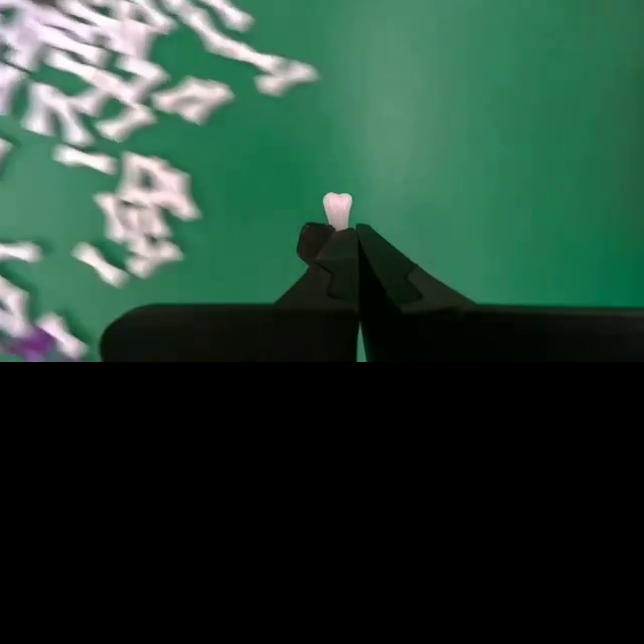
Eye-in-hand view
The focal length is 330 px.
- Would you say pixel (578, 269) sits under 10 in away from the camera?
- yes
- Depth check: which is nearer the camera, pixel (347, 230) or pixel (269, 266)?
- Pixel (347, 230) is in front.
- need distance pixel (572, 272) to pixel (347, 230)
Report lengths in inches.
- The distance is about 6.6 in.
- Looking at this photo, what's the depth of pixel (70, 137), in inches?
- That's 6.5 in.
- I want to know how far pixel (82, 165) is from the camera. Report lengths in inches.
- It's 6.7 in away.
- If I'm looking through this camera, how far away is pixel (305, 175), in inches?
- Looks like 7.0 in.
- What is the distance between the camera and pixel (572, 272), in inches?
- Looks like 7.4 in.
